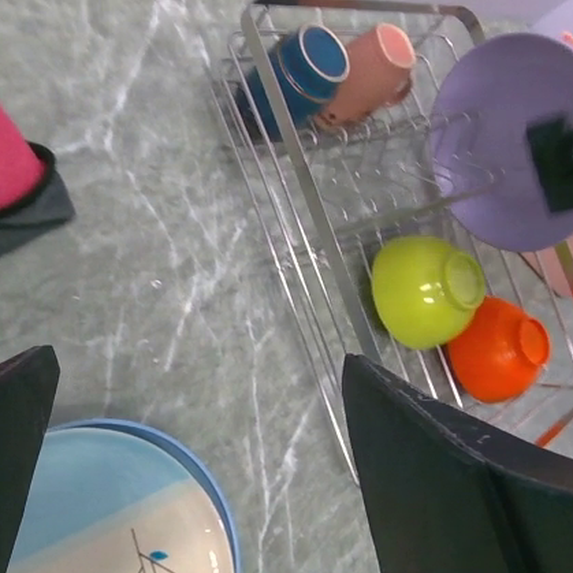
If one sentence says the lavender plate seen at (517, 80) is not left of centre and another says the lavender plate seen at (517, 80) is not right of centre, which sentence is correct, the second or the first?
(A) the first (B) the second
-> (A)
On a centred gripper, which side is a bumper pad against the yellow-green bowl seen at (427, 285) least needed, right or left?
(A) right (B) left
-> (B)
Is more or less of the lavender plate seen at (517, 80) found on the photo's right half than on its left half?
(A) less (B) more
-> (B)
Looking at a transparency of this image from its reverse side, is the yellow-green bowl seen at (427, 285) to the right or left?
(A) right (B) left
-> (B)
